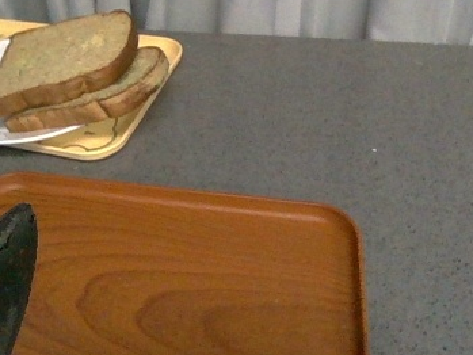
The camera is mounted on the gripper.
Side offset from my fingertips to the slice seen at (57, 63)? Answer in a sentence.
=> Laterally, the slice seen at (57, 63) lies away from the gripper tips by 152 mm left.
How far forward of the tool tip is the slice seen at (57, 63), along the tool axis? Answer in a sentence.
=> Looking down the gripper's axis, the fingertips are behind the slice seen at (57, 63) by 363 mm.
